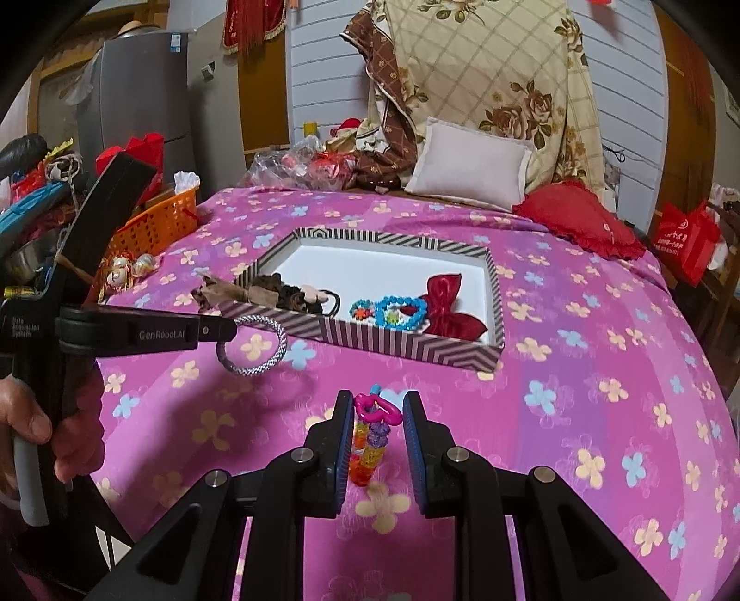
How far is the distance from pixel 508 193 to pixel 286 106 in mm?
1126

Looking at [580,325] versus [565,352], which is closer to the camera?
[565,352]

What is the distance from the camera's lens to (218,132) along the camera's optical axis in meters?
1.261

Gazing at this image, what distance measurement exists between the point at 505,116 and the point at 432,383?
3.554 ft

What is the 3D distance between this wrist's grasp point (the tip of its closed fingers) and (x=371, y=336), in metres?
0.152

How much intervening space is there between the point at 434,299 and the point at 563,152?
94.3cm

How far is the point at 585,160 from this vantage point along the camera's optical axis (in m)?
0.675

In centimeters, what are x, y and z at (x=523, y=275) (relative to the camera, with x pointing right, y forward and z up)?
(25.1, 42.5, 8.8)

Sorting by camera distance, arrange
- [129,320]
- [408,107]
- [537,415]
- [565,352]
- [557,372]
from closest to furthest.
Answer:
[129,320], [537,415], [557,372], [565,352], [408,107]

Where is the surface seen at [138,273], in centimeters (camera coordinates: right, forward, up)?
(-47.8, 43.0, 11.2)

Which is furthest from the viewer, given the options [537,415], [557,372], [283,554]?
[557,372]

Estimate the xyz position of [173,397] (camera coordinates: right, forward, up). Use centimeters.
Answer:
(-21.2, 24.3, -7.4)

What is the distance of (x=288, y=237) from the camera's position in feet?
1.494

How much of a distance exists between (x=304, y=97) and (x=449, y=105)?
70.8cm

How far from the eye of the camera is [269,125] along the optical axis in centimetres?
114.4

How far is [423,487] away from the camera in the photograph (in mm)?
69

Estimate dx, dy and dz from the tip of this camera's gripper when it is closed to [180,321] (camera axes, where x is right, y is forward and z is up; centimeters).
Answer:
(-10.5, 0.0, 4.0)

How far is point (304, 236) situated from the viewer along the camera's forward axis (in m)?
0.482

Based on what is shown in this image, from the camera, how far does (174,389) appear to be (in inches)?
9.94

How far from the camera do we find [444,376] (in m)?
0.271

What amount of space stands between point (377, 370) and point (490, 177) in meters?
0.860

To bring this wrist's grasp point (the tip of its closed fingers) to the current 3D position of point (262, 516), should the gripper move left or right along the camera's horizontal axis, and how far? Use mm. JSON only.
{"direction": "left", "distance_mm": 26}

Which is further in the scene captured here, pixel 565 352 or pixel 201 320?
pixel 565 352

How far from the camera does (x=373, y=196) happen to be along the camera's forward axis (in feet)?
2.504

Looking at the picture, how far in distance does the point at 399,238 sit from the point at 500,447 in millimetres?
344

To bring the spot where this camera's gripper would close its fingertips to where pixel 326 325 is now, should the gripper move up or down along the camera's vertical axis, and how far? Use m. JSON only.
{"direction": "up", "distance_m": 0.040}
